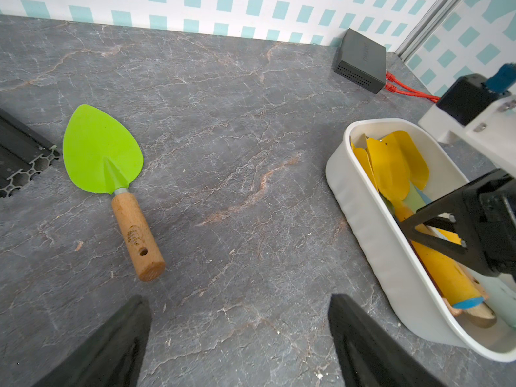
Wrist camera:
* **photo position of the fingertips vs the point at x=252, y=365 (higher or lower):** higher
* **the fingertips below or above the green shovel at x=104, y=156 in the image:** below
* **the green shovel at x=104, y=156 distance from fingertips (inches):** 8.6
